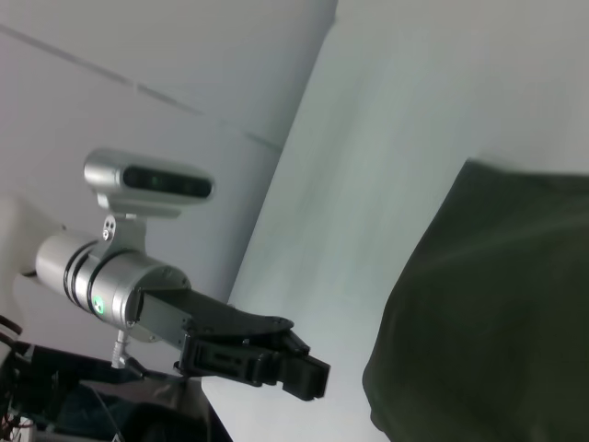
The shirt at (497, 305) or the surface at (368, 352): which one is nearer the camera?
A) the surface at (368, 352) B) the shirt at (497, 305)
B) the shirt at (497, 305)

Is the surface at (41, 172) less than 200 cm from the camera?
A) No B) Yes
B) Yes

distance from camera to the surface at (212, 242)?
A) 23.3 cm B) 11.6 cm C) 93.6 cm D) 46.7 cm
C) 93.6 cm

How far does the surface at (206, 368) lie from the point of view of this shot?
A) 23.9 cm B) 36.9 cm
B) 36.9 cm

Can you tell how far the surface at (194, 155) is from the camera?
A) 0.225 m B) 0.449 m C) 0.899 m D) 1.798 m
C) 0.899 m

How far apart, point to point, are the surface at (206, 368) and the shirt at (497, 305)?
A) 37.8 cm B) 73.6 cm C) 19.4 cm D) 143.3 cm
C) 19.4 cm

